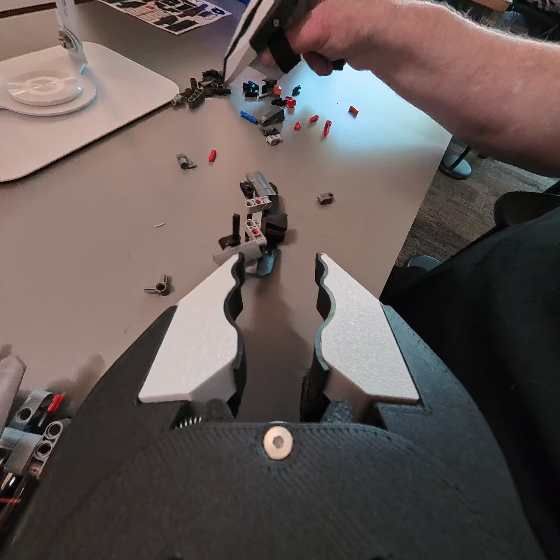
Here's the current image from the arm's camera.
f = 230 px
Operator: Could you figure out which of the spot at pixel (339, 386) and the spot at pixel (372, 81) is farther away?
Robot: The spot at pixel (372, 81) is further away.
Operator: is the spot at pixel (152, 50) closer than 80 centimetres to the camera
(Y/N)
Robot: Y
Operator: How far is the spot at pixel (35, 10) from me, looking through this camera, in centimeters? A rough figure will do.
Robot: Around 33 centimetres.
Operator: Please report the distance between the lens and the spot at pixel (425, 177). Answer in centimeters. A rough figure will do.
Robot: It's about 28 centimetres away.
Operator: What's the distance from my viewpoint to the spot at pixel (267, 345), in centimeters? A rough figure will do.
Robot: About 16 centimetres.
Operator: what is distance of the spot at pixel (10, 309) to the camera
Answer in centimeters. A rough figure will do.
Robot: Close to 15 centimetres.
